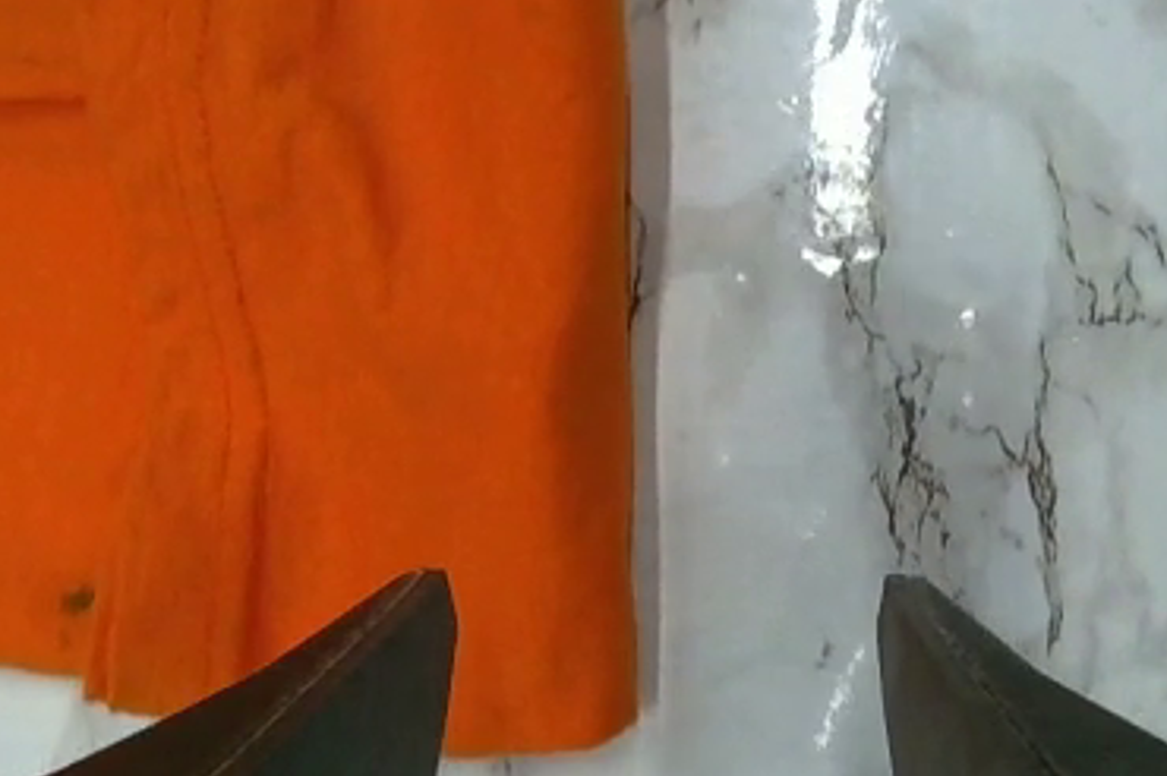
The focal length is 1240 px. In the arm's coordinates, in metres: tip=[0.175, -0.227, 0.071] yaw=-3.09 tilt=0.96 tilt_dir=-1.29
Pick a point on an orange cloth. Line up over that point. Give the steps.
Orange cloth: at (156, 26)
Spot straight below the gripper: (776, 580)
Offset right in the image ~ -0.103 m
Offset up in the image ~ 0.095 m
Image right, in the arm's axes = (cos(yaw), sin(yaw)) = (cos(-3.09), sin(-3.09)) = (-0.999, -0.052)
Image up, in the arm's axes = (-sin(yaw), cos(yaw)) = (0.052, -0.999)
Move = offset right * image right + offset up * image up = -0.103 * (-0.999, -0.052) + 0.095 * (0.052, -0.999) = (0.108, -0.090) m
Target = tip + move = (0.175, -0.227) + (0.108, -0.090) = (0.283, -0.317) m
Length of the move = sqrt(0.108**2 + (-0.090)**2) = 0.141 m
Lined up already (within 0.02 m)? 0.141 >= 0.02, so no
